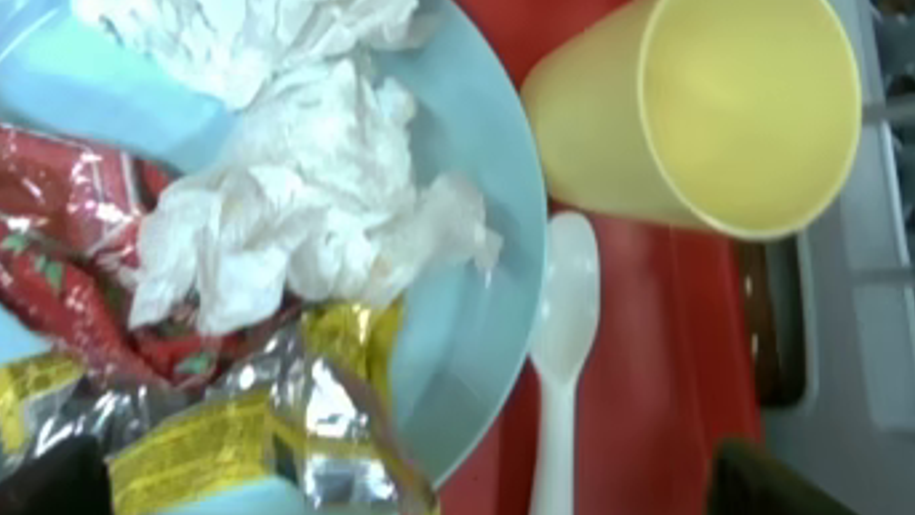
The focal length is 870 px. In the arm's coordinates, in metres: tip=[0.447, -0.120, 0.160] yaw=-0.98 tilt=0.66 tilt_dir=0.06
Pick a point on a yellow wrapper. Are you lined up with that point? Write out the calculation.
Yellow wrapper: pixel (228, 436)
Spot straight below the gripper: (220, 353)
Offset right in the picture ≈ 0.004 m
Offset up in the picture ≈ -0.022 m
Picture right, in the arm's axes = (cos(yaw), sin(yaw)) = (cos(-0.98), sin(-0.98)) = (0.557, -0.830)
Picture up, in the arm's axes = (-sin(yaw), cos(yaw)) = (0.830, 0.557)
Move = offset right × picture right + offset up × picture up = 0.004 × (0.557, -0.830) + (-0.022) × (0.830, 0.557) = (-0.016, -0.016) m
Goal = tip + move = (0.447, -0.120) + (-0.016, -0.016) = (0.431, -0.136) m
Distance to move = √((-0.016)² + (-0.016)²) = 0.023 m
Lined up (within 0.02 m)? 0.023 ≥ 0.02, so no
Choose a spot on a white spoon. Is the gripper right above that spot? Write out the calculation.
White spoon: pixel (558, 412)
Spot straight below the gripper: (220, 353)
Offset right in the picture ≈ 0.114 m
Offset up in the picture ≈ -0.024 m
Picture right, in the arm's axes = (cos(yaw), sin(yaw)) = (cos(-0.98), sin(-0.98)) = (0.557, -0.830)
Picture up, in the arm's axes = (-sin(yaw), cos(yaw)) = (0.830, 0.557)
Move = offset right × picture right + offset up × picture up = 0.114 × (0.557, -0.830) + (-0.024) × (0.830, 0.557) = (0.044, -0.108) m
Goal = tip + move = (0.447, -0.120) + (0.044, -0.108) = (0.491, -0.228) m
Distance to move = √(0.044² + (-0.108)²) = 0.117 m
Lined up (within 0.02 m)? 0.117 ≥ 0.02, so no
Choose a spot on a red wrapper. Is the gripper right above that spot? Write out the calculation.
Red wrapper: pixel (14, 212)
Spot straight below the gripper: (220, 353)
Offset right in the picture ≈ -0.049 m
Offset up in the picture ≈ 0.034 m
Picture right, in the arm's axes = (cos(yaw), sin(yaw)) = (cos(-0.98), sin(-0.98)) = (0.557, -0.830)
Picture up, in the arm's axes = (-sin(yaw), cos(yaw)) = (0.830, 0.557)
Move = offset right × picture right + offset up × picture up = -0.049 × (0.557, -0.830) + 0.034 × (0.830, 0.557) = (0.001, 0.060) m
Goal = tip + move = (0.447, -0.120) + (0.001, 0.060) = (0.448, -0.060) m
Distance to move = √(0.001² + 0.060²) = 0.060 m
Lined up (within 0.02 m)? 0.060 ≥ 0.02, so no
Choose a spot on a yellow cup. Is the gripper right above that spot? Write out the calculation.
Yellow cup: pixel (708, 89)
Spot straight below the gripper: (220, 353)
Offset right in the picture ≈ 0.146 m
Offset up in the picture ≈ 0.078 m
Picture right, in the arm's axes = (cos(yaw), sin(yaw)) = (cos(-0.98), sin(-0.98)) = (0.557, -0.830)
Picture up, in the arm's axes = (-sin(yaw), cos(yaw)) = (0.830, 0.557)
Move = offset right × picture right + offset up × picture up = 0.146 × (0.557, -0.830) + 0.078 × (0.830, 0.557) = (0.146, -0.078) m
Goal = tip + move = (0.447, -0.120) + (0.146, -0.078) = (0.593, -0.198) m
Distance to move = √(0.146² + (-0.078)²) = 0.166 m
Lined up (within 0.02 m)? 0.166 ≥ 0.02, so no
